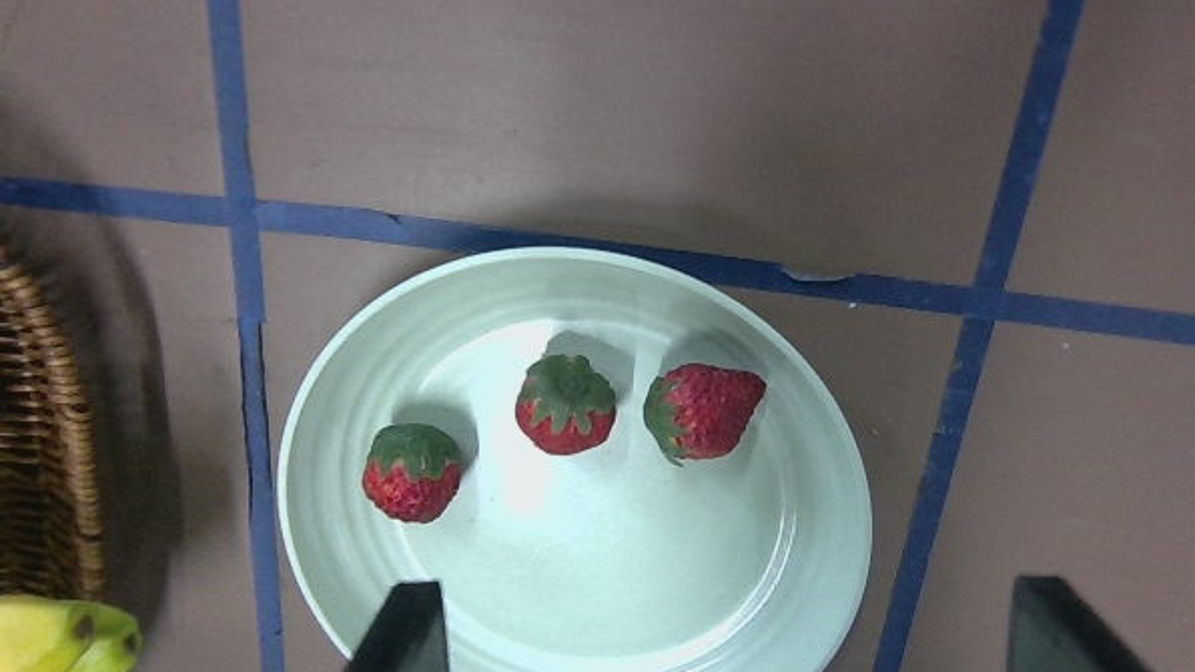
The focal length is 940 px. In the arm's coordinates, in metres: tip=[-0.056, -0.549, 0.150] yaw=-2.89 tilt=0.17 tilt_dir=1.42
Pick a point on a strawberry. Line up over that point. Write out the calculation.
Strawberry: at (696, 412)
Going straight down, the gripper lands at: (734, 337)
Offset right in the picture ≈ -0.011 m
Offset up in the picture ≈ -0.019 m
Picture right, in the arm's axes = (cos(yaw), sin(yaw)) = (cos(-2.89), sin(-2.89)) = (-0.969, -0.249)
Picture up, in the arm's axes = (-sin(yaw), cos(yaw)) = (0.249, -0.969)
Move = offset right · picture right + offset up · picture up = -0.011 · (-0.969, -0.249) + (-0.019) · (0.249, -0.969) = (0.006, 0.021) m
Target = tip + move = (-0.056, -0.549) + (0.006, 0.021) = (-0.050, -0.528) m
Distance to move = √(0.006² + 0.021²) = 0.022 m
Lined up to begin with (within 0.02 m)? 0.022 ≥ 0.02, so no
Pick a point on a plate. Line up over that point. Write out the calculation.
Plate: at (644, 604)
Going straight down, the gripper lands at: (734, 337)
Offset right in the picture ≈ -0.033 m
Offset up in the picture ≈ -0.108 m
Picture right, in the arm's axes = (cos(yaw), sin(yaw)) = (cos(-2.89), sin(-2.89)) = (-0.969, -0.249)
Picture up, in the arm's axes = (-sin(yaw), cos(yaw)) = (0.249, -0.969)
Move = offset right · picture right + offset up · picture up = -0.033 · (-0.969, -0.249) + (-0.108) · (0.249, -0.969) = (0.005, 0.113) m
Target = tip + move = (-0.056, -0.549) + (0.005, 0.113) = (-0.051, -0.436) m
Distance to move = √(0.005² + 0.113²) = 0.113 m
Lined up to begin with (within 0.02 m)? 0.113 ≥ 0.02, so no
